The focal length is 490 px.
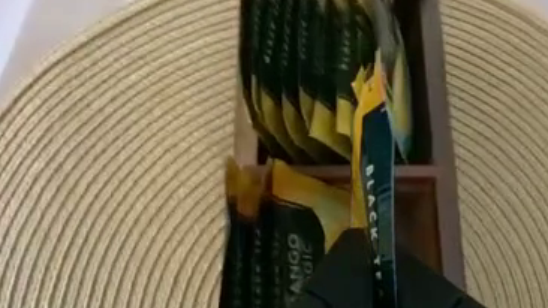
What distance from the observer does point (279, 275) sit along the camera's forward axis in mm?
136

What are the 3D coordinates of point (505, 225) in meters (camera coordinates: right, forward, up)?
(0.105, 0.208, -0.032)

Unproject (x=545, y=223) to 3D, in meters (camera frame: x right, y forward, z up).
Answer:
(0.124, 0.207, -0.032)

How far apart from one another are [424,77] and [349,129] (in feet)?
0.169

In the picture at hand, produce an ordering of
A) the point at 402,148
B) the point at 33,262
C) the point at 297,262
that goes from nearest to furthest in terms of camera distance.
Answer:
1. the point at 297,262
2. the point at 402,148
3. the point at 33,262

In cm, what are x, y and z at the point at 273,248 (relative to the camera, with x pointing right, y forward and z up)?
(0.0, 13.9, -2.7)

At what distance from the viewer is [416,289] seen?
2.92 inches

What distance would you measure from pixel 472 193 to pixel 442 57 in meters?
0.069

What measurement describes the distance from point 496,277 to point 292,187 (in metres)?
0.114

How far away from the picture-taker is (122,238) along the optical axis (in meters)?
0.214

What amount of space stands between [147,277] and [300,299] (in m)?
0.151

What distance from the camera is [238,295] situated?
0.131 m

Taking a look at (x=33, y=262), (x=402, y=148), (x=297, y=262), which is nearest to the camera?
(x=297, y=262)

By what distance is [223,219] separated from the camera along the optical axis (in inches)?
8.54

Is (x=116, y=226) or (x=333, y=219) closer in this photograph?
(x=333, y=219)

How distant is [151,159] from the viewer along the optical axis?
0.738 feet

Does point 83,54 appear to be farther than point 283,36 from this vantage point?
Yes

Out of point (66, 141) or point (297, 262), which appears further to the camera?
point (66, 141)

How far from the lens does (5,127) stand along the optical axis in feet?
0.756

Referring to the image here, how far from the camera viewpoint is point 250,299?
13.1 cm

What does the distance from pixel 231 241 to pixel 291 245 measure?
0.70 inches

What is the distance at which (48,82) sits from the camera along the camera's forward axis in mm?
237

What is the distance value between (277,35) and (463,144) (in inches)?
4.64
